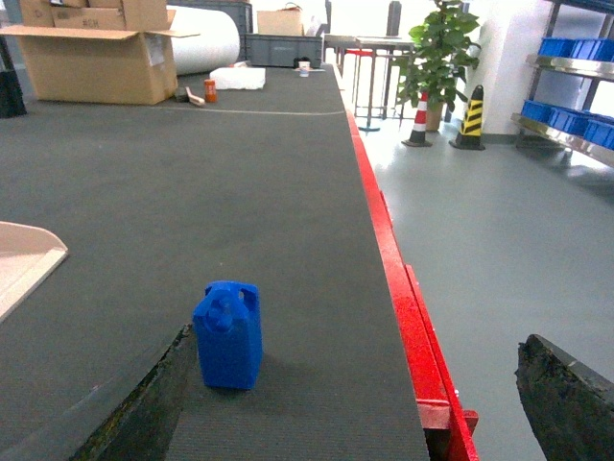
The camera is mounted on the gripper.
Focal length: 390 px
> Find the distance between the spot at pixel <581, 397> and the camera. (in metres) Roughly is fine.
approximately 0.08 meters
> What depth would a depth sensor at the camera report for the spot at pixel <328, 416> in metres? Roughly is fine.
approximately 0.32 meters
> the depth at the spot at pixel <35, 361> in metres? Roughly is fine.
approximately 0.36 meters
> What's the depth of the spot at pixel <589, 428> in this frame in metres? Roughly is fine.
approximately 0.07 meters
> The spot at pixel <270, 261> and the spot at pixel <122, 398>: which one is nearer to the camera?
the spot at pixel <122, 398>
